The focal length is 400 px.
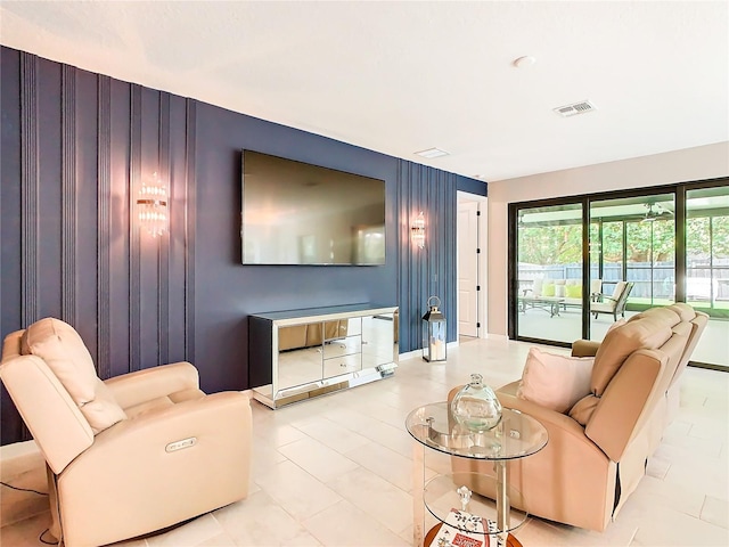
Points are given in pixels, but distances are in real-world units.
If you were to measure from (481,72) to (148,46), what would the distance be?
221 centimetres

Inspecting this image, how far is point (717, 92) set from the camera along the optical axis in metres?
3.23

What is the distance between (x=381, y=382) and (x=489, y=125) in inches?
112

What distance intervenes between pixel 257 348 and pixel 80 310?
1367 millimetres

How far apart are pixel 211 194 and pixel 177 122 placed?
62cm

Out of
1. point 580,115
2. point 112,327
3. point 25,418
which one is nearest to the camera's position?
point 25,418

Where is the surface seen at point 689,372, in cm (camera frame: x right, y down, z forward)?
(384, 116, 473)

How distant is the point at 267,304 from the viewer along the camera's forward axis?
3895mm

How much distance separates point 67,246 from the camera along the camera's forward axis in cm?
280

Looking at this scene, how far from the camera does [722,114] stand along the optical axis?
370 centimetres

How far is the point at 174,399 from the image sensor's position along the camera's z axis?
8.07 ft

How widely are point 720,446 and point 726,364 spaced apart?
8.70 feet

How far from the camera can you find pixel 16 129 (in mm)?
2633

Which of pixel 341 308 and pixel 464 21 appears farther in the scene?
pixel 341 308

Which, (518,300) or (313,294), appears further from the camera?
(518,300)

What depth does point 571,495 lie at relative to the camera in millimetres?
1852

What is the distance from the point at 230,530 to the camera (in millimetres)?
1928

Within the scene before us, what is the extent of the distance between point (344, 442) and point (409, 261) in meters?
2.95

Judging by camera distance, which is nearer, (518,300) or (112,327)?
(112,327)

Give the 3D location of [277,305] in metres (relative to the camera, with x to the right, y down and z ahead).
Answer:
(-0.86, 0.32, 3.98)

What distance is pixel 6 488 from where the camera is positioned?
7.49ft

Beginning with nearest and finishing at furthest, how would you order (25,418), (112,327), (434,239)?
(25,418), (112,327), (434,239)

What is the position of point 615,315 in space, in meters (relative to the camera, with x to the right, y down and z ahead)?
(3.53, 0.59, 5.64)
